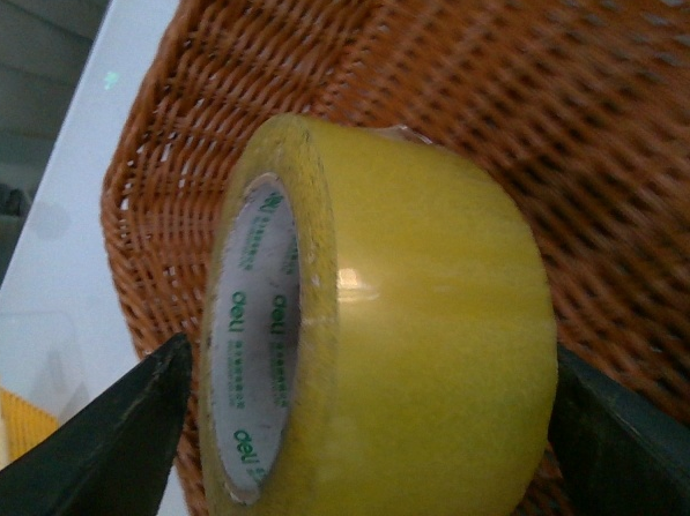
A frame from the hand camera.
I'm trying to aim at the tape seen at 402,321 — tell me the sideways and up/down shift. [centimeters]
right by 0.5 centimeters, then up by 2.3 centimeters

